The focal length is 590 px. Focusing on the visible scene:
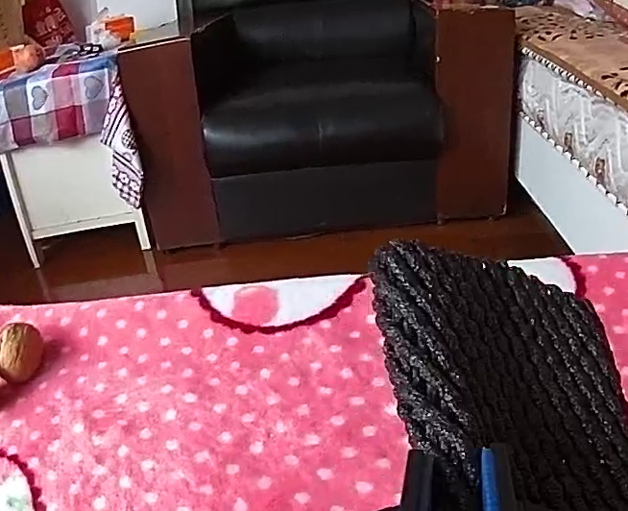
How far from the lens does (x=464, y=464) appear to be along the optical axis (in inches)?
4.70

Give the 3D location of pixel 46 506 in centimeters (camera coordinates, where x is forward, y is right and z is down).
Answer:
(25.5, -14.0, 11.7)

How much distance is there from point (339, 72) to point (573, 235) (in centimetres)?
74.0

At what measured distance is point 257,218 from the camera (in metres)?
1.443

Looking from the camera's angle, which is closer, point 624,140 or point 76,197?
point 624,140

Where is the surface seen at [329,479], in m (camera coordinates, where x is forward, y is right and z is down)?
(0.253, 0.004, 0.100)

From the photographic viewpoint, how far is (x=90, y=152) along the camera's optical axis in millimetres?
1408

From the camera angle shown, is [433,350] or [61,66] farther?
[61,66]

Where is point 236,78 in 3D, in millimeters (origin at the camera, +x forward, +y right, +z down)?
(1561, -225, -479)

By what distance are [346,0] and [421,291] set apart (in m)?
1.670

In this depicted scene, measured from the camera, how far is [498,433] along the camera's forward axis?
12.8cm

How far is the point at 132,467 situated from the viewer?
272 mm

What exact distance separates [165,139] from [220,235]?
0.282 meters

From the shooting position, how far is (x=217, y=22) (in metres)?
1.465

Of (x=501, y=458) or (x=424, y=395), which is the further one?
(x=424, y=395)

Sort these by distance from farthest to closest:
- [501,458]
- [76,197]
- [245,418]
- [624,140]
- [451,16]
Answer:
1. [76,197]
2. [451,16]
3. [624,140]
4. [245,418]
5. [501,458]

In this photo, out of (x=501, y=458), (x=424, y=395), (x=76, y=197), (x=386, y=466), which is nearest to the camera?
(x=501, y=458)

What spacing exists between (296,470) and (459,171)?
1217 mm

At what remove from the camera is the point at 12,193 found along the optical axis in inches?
58.14

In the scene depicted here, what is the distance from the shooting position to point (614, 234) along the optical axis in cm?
90.6

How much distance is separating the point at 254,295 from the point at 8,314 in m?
0.188

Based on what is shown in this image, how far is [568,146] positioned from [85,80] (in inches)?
42.91

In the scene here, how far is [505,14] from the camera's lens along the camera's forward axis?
1.202 meters
